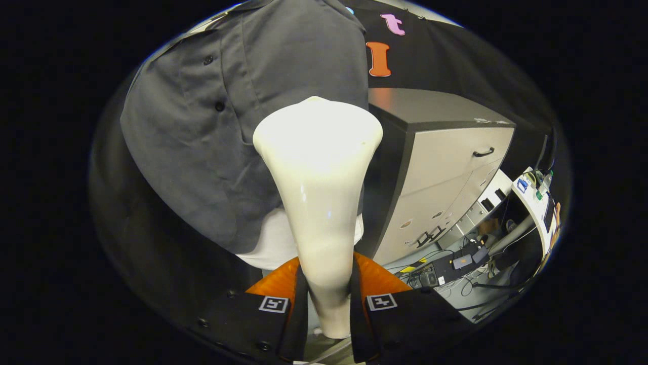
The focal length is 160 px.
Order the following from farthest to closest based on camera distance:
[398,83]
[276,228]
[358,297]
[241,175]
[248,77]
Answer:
1. [398,83]
2. [276,228]
3. [241,175]
4. [248,77]
5. [358,297]

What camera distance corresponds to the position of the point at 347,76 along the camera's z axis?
19.8cm

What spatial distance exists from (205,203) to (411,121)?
0.369 meters

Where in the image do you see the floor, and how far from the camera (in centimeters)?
[405, 266], 105.7 centimeters

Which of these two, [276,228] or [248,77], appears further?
[276,228]

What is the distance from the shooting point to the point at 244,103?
188 mm

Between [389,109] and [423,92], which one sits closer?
[389,109]

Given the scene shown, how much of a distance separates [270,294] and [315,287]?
0.122ft

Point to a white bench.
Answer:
[531, 203]

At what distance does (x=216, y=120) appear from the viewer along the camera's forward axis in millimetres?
180

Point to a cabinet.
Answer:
[445, 167]

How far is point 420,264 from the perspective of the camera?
104.4cm

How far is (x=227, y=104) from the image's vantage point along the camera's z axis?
0.176m

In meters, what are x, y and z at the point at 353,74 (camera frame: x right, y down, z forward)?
(0.039, -0.199, 0.196)

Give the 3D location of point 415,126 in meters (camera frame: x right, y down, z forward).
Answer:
(0.126, -0.097, 0.198)

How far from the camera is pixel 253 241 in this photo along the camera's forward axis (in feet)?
1.004

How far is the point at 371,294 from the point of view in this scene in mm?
72

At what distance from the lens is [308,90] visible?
205mm

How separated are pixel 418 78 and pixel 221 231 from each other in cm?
138.0

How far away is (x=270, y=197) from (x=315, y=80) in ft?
0.772
